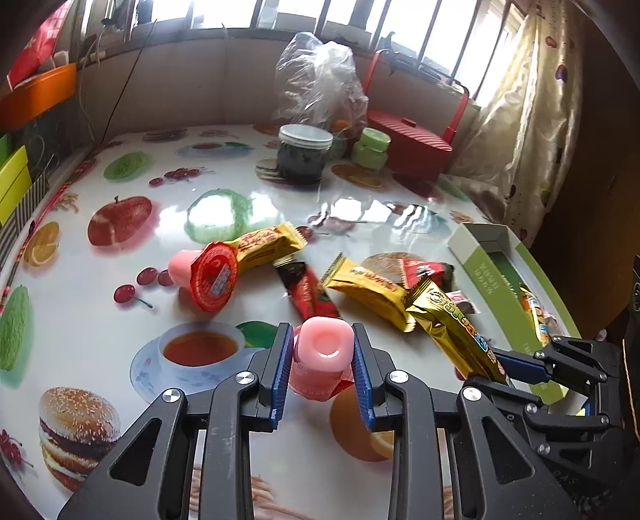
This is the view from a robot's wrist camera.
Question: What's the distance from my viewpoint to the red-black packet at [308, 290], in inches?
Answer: 6.7 in or so.

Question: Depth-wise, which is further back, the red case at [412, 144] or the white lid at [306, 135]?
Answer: The red case is further away.

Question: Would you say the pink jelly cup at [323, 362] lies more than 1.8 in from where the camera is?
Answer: Yes

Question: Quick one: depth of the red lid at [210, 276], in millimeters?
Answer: It's about 149 mm away.

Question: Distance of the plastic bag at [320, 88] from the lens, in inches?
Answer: The camera is 11.9 in from the plastic bag at [320, 88].

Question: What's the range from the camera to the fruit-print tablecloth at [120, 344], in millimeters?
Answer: 125 mm, roughly.

